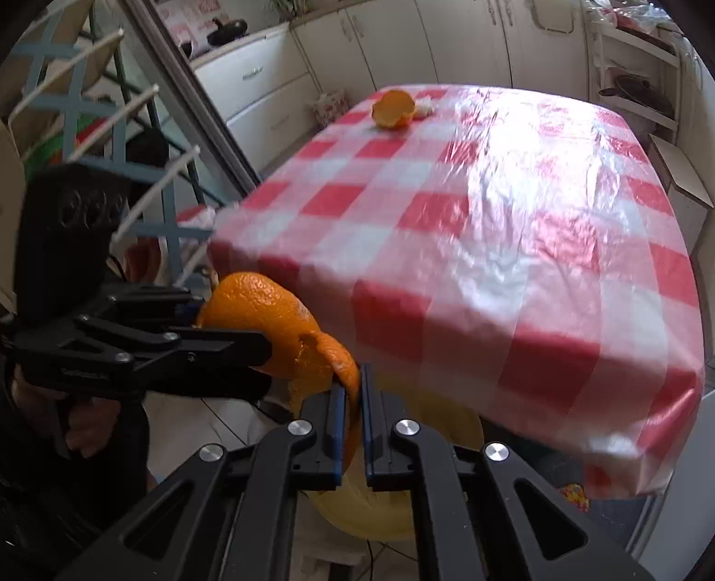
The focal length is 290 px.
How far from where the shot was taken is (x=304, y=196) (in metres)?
0.306

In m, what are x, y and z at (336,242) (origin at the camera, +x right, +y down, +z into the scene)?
(-0.018, -0.041, 0.238)

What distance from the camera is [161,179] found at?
1.296ft

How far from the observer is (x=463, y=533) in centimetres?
3.9

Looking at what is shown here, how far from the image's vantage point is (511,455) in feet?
0.202

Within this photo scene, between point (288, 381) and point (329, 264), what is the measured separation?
0.348 feet

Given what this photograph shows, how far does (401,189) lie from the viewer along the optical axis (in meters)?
0.261

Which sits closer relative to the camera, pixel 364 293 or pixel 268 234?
pixel 364 293

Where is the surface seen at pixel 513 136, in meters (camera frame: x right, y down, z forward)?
(0.192, -0.192, 0.276)

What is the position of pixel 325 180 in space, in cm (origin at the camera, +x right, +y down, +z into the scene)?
(-3.7, -12.9, 31.5)

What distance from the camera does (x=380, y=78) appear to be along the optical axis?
4.062ft

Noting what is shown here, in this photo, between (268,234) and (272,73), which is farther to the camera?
(272,73)

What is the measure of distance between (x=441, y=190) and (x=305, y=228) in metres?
0.132

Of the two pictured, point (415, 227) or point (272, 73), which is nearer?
point (415, 227)

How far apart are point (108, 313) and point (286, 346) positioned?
0.121m

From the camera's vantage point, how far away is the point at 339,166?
328mm

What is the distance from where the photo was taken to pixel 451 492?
0.052 meters

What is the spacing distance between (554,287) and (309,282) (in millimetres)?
180

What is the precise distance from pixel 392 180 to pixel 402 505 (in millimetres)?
424

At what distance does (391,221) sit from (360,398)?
16.7 centimetres

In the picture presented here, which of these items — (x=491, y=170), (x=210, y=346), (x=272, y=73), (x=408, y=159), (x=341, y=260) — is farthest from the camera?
(x=272, y=73)

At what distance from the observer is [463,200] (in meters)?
0.227

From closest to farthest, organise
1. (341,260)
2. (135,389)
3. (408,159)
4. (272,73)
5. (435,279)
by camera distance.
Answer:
(135,389) < (435,279) < (341,260) < (408,159) < (272,73)
